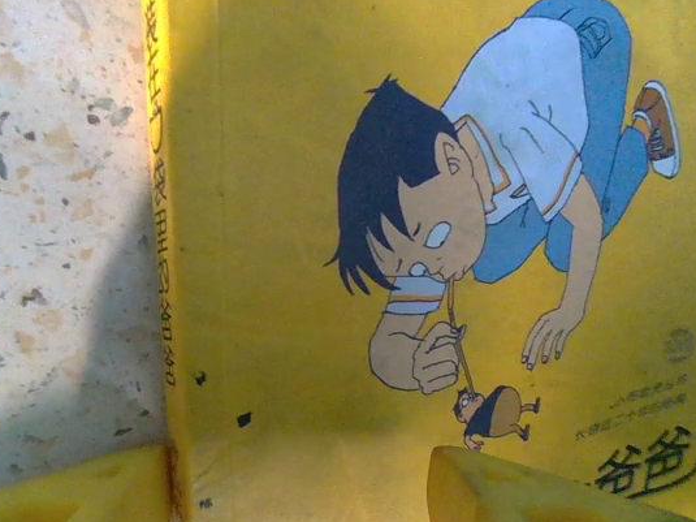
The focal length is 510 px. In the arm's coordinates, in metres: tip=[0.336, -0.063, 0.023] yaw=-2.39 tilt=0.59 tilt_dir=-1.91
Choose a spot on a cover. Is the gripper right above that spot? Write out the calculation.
Cover: at (306, 236)
Spot straight below the gripper: (297, 471)
Error right in the picture ≈ 0.001 m
Error up in the picture ≈ 0.044 m
Picture right, in the arm's axes = (cos(yaw), sin(yaw)) = (cos(-2.39), sin(-2.39)) = (-0.731, -0.683)
Picture up, in the arm's axes = (-sin(yaw), cos(yaw)) = (0.683, -0.731)
Move = error right × picture right + error up × picture up = 0.001 × (-0.731, -0.683) + 0.044 × (0.683, -0.731) = (0.029, -0.033) m
Target = tip + move = (0.336, -0.063) + (0.029, -0.033) = (0.365, -0.096) m
Distance to move = √(0.029² + (-0.033)²) = 0.044 m
Lined up (within 0.02 m)? 0.044 ≥ 0.02, so no
